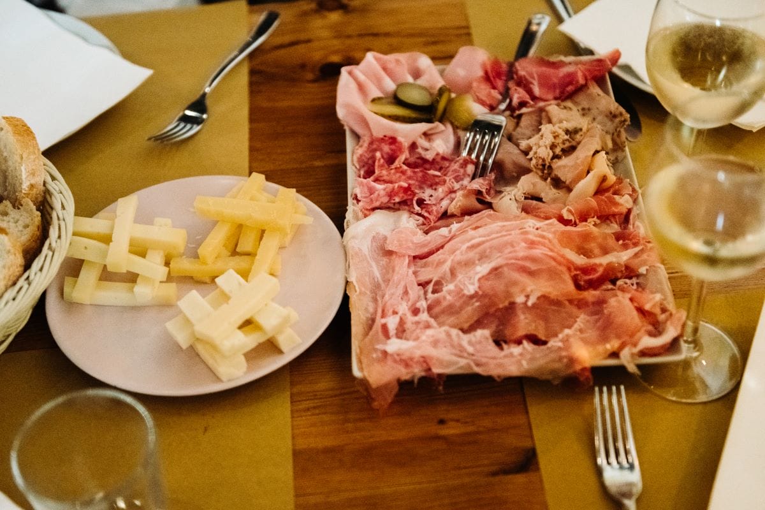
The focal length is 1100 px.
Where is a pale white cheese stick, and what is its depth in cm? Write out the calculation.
Location: (122, 294)
Edges: (64, 290), (176, 296)
Size in the image = sqrt((176 - 64)^2 + (296 - 290)^2) = 112 px
Actual size ≈ 8.0 cm
Distance from the camera = focal length * actual size / size in the image = 1100 * 8.0 / 112 = 78.6 cm
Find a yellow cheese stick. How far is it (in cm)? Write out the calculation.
Location: (248, 213)
Edges: (194, 205), (311, 222)
Size in the image = sqrt((311 - 194)^2 + (222 - 205)^2) = 118 px
Actual size ≈ 8.7 cm
Distance from the camera = focal length * actual size / size in the image = 1100 * 8.7 / 118 = 81.1 cm
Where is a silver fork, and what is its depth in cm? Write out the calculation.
Location: (199, 104)
Edges: (167, 141), (276, 12)
Size in the image = sqrt((276 - 167)^2 + (141 - 12)^2) = 169 px
Actual size ≈ 14.7 cm
Distance from the camera = focal length * actual size / size in the image = 1100 * 14.7 / 169 = 95.7 cm
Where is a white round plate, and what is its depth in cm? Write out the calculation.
Location: (144, 329)
Edges: (61, 349), (343, 251)
Size in the image = sqrt((343 - 61)^2 + (349 - 251)^2) = 299 px
Actual size ≈ 21.0 cm
Distance from the camera = focal length * actual size / size in the image = 1100 * 21.0 / 299 = 77.3 cm
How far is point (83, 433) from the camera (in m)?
0.68
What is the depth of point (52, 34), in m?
0.97
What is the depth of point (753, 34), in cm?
74.2
